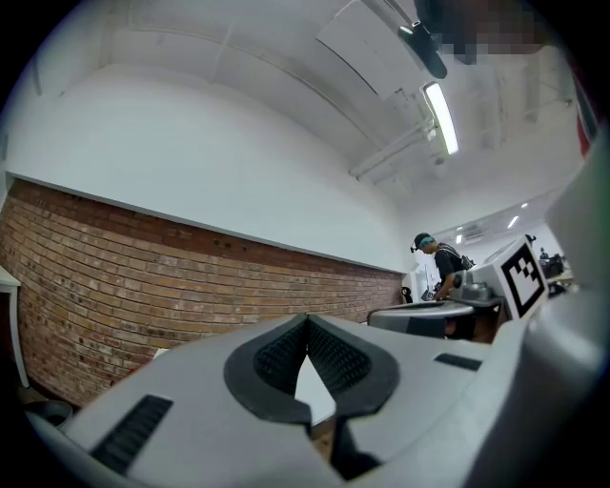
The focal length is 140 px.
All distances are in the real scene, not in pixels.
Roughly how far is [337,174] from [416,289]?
3.011m

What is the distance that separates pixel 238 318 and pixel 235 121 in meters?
1.612

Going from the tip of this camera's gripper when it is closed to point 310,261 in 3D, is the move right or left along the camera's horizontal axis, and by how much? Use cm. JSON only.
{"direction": "right", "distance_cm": 4.9}

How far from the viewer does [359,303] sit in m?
1.589

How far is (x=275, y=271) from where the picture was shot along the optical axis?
1067 mm

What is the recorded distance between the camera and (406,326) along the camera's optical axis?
10.7cm

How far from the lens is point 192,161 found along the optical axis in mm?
722

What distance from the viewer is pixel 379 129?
167.4 centimetres

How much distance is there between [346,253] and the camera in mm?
1430

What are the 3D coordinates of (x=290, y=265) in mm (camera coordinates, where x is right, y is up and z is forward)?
(-111, -175, 1156)

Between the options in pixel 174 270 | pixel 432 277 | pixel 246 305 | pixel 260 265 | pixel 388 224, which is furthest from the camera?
pixel 432 277

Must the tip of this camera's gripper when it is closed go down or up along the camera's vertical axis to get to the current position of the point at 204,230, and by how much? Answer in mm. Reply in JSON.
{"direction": "up", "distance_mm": 142}

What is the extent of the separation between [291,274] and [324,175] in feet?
3.875

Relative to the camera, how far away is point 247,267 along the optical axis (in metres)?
0.943

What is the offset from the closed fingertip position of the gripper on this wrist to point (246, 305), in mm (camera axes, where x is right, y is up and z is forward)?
(-384, -350, 756)

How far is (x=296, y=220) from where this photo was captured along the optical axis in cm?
114.0

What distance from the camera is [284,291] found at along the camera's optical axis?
3.491 feet

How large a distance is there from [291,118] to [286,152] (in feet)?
2.553

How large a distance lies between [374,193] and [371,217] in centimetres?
75.5

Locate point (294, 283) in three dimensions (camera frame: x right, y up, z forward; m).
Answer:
(-0.080, -0.319, 1.131)

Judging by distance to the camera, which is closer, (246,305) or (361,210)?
(246,305)

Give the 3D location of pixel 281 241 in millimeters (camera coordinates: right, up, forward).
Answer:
(-156, 16, 1002)

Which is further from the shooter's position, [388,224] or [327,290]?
[388,224]

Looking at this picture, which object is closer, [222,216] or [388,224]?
[222,216]

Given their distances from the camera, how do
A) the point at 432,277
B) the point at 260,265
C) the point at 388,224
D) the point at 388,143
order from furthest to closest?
the point at 432,277
the point at 388,224
the point at 388,143
the point at 260,265

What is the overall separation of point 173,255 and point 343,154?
2501mm

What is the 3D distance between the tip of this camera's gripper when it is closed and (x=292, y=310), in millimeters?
1055
